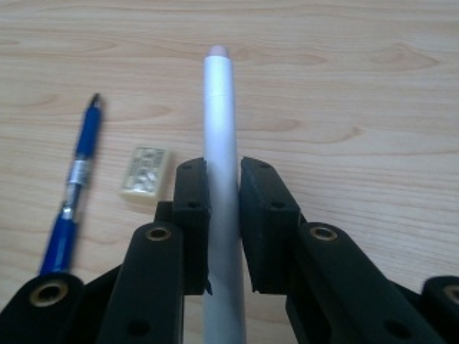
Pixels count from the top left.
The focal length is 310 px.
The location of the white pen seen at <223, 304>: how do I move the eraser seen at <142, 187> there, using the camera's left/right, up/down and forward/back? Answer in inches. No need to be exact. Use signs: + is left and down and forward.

(-1, 1, -3)

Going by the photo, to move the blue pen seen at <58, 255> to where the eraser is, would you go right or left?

right

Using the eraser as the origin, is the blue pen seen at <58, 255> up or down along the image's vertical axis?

down

